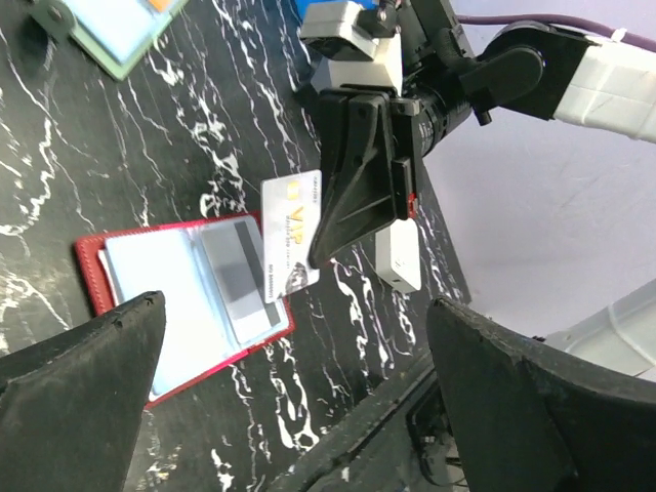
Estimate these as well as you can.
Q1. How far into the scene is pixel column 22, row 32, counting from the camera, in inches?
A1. roughly 10.0 in

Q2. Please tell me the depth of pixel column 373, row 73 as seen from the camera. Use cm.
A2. roughly 30.5 cm

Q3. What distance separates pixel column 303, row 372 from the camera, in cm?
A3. roughly 37.0 cm

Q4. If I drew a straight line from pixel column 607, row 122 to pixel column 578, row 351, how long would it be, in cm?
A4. roughly 22.2 cm

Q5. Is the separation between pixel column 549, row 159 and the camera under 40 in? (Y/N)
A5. Y

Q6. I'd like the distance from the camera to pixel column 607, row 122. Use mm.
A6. roughly 337 mm

